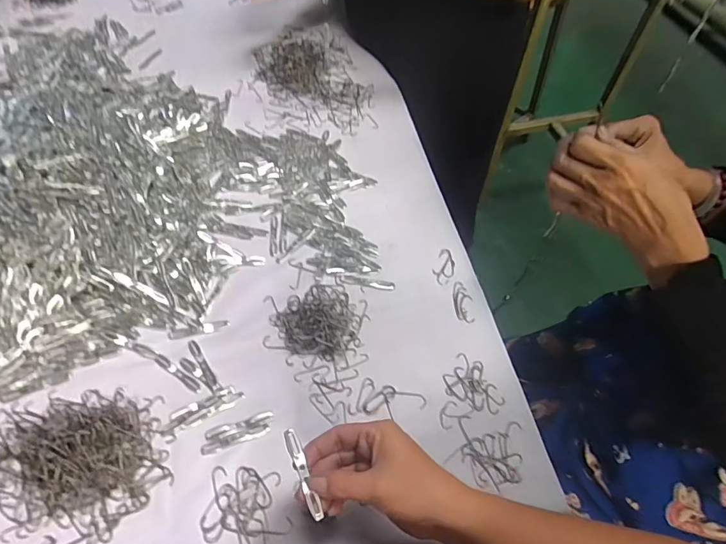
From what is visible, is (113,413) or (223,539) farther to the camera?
(113,413)

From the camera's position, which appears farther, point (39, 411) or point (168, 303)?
point (168, 303)

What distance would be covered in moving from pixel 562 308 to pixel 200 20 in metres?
1.224

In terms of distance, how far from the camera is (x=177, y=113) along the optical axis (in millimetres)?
743

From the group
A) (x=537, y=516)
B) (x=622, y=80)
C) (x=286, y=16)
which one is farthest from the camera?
(x=622, y=80)

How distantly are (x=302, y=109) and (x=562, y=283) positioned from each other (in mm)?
973

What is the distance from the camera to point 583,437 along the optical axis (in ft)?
1.858

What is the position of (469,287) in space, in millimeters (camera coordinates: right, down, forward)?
(137, 21, 588)

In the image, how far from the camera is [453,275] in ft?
1.964

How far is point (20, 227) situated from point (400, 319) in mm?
476

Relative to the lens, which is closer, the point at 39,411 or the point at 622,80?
the point at 39,411

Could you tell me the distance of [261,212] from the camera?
65.9 cm

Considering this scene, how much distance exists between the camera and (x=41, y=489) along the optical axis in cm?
43.7

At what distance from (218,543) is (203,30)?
2.992 ft

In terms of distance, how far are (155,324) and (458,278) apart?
14.92 inches

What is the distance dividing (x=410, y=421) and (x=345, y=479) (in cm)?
16.7

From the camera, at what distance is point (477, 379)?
0.516 meters

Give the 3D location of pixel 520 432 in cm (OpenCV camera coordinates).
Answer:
(16.7, 17.1, 47.9)

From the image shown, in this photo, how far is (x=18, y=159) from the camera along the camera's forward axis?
1.976 ft

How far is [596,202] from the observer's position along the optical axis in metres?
0.405

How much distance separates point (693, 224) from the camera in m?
0.379

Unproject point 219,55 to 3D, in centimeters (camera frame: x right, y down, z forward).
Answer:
(-27.4, -41.3, 88.5)

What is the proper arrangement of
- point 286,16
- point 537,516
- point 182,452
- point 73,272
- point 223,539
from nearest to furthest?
point 537,516 < point 223,539 < point 182,452 < point 73,272 < point 286,16
